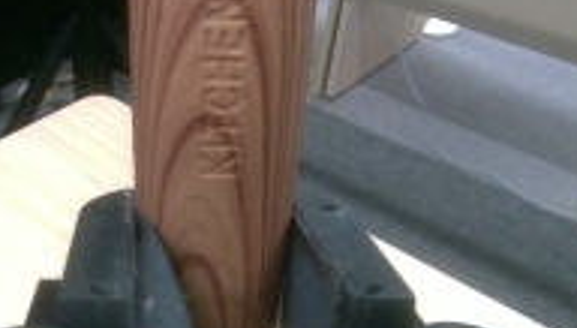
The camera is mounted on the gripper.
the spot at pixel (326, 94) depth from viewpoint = 1.99 metres
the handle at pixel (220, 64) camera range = 0.09 metres
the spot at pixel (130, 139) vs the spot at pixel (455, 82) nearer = The spot at pixel (130, 139)
